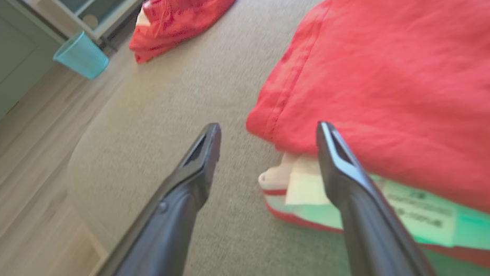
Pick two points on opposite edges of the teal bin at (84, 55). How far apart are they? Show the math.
True size ≈ 21.9 cm
Endpoints: (72, 68), (96, 44)
Apparent size = √((96 - 72)² + (68 - 44)²) = 34 px
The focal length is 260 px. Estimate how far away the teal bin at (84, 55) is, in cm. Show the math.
Depth = focal length × true size / apparent size = 260 × 21.9 / 34 = 167.5 cm
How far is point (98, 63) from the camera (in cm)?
175.0
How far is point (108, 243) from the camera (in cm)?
24.1
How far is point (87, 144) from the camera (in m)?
0.351
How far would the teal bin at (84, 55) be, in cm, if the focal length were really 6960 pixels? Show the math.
Depth = focal length × true size / apparent size = 6960 × 21.9 / 34 = 4483.1 cm
